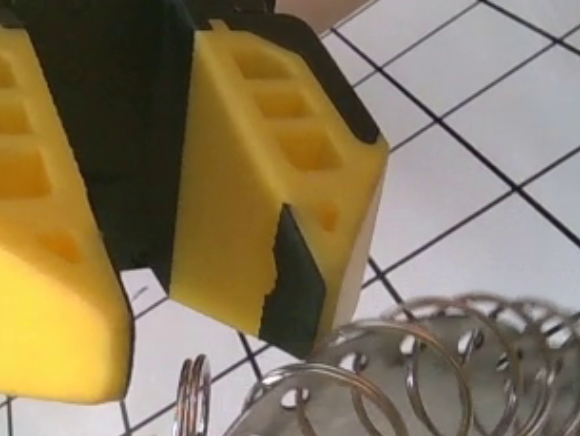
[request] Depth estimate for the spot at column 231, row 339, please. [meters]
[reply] 0.520 meters.
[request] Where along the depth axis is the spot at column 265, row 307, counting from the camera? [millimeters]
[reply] 122 millimeters.
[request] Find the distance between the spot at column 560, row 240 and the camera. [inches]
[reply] 18.1 inches.
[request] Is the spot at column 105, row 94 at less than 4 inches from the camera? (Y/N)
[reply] N.
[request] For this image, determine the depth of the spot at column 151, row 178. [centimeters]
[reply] 16.8 centimeters.
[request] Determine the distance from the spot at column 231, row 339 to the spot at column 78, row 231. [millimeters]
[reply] 435 millimeters.
